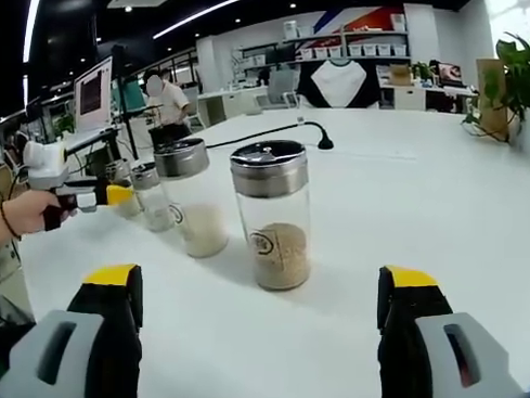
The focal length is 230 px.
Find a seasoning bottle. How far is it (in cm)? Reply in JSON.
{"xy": [268, 169], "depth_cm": 14.1}
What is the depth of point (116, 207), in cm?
37.1
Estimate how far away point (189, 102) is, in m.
2.43
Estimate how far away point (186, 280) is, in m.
0.20
